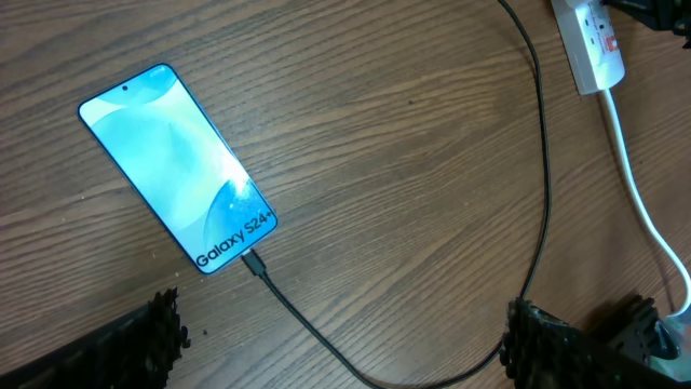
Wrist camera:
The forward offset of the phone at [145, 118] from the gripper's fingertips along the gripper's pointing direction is 19.1 centimetres.
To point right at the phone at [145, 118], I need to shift 15.2 centimetres left and 0.8 centimetres up.
